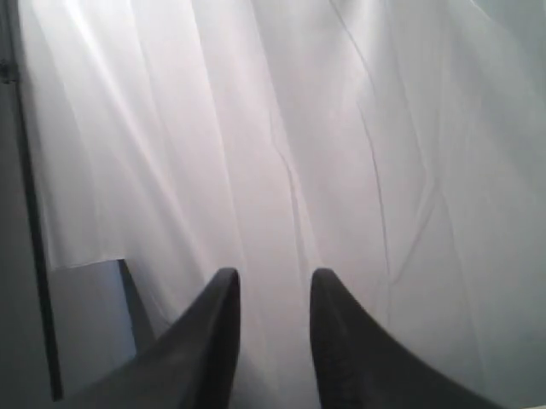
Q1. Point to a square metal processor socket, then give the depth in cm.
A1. can't see any square metal processor socket

Q2. Find a dark post. Give the pixel, then the depth in cm.
A2. (30,214), 73.5 cm

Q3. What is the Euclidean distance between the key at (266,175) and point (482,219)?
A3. key not found

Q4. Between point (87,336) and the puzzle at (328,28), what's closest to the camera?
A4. puzzle not found

